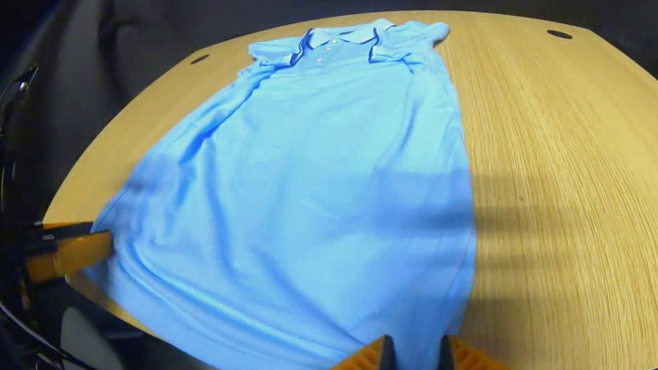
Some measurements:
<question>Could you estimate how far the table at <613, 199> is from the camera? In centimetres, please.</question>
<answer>It's about 13.6 cm away.</answer>
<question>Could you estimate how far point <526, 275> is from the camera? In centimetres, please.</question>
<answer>It's about 12.6 cm away.</answer>
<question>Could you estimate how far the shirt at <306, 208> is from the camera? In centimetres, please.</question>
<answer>It's about 20.0 cm away.</answer>
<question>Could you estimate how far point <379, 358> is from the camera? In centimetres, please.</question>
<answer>It's about 10.4 cm away.</answer>
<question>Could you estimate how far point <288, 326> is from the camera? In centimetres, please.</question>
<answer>It's about 14.5 cm away.</answer>
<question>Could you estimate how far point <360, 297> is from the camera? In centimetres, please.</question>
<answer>It's about 14.6 cm away.</answer>
